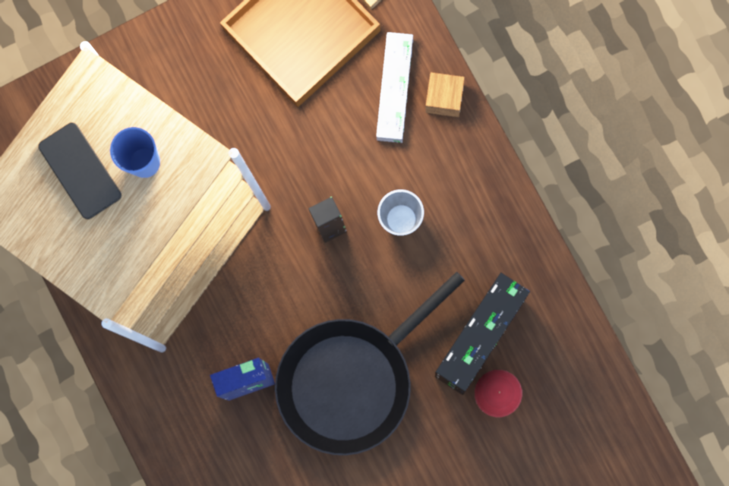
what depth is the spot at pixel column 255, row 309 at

Roughly 2.97 metres.

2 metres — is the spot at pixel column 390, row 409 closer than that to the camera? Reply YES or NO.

NO

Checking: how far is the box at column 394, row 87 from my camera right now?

Roughly 2.98 metres.

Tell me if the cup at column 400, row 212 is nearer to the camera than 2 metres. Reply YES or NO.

NO

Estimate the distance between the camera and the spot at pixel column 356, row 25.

Its depth is about 3.04 metres.

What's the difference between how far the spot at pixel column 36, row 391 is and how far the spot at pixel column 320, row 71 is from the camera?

Just about 0.71 metres.

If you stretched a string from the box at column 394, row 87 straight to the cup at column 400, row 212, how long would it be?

About 0.23 metres, straight-line.

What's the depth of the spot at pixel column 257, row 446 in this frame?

That's 2.94 metres.

